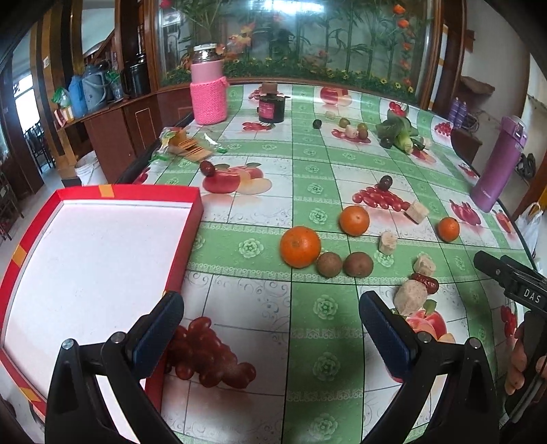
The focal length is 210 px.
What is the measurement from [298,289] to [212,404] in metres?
0.114

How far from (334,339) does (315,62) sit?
4.493ft

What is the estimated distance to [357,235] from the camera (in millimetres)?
202

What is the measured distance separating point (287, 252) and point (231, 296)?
0.058 metres

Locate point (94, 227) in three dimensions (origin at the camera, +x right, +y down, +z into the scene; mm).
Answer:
(-211, -4, 185)

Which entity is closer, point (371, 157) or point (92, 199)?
point (92, 199)

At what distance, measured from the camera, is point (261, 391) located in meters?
0.113

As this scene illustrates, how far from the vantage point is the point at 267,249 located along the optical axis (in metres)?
0.195

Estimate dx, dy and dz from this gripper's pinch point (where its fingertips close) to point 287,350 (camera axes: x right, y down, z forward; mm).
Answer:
(12, 51, 3)

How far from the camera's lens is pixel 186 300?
0.157 m

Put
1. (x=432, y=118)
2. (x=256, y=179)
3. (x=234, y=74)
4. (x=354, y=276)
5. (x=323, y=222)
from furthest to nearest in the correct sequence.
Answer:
(x=234, y=74) → (x=432, y=118) → (x=256, y=179) → (x=323, y=222) → (x=354, y=276)

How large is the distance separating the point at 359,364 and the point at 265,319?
0.266ft

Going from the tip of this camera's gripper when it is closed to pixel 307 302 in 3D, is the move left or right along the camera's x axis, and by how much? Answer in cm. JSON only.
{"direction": "right", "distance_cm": 2.9}

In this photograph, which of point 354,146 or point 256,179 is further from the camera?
point 354,146

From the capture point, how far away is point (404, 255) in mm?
193

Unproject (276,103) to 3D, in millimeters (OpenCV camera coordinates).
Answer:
(10, -261, 378)

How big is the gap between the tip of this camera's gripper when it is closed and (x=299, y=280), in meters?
0.050

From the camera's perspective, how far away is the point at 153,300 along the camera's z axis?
0.147 m

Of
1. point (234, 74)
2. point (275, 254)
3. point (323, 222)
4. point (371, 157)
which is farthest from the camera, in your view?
point (234, 74)

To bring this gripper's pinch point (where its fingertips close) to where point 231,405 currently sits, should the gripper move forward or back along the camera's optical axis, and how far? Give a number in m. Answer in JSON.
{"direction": "back", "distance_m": 0.026}

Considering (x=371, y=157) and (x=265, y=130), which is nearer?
(x=371, y=157)

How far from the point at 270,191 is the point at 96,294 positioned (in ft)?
0.727

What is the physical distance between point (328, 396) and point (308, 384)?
0.018 m

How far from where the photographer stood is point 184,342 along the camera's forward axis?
133 mm

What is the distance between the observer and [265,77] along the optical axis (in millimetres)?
1006

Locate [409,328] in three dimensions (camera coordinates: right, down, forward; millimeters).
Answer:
(59, 42, 69)

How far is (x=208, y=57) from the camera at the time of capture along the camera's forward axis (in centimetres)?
29.9
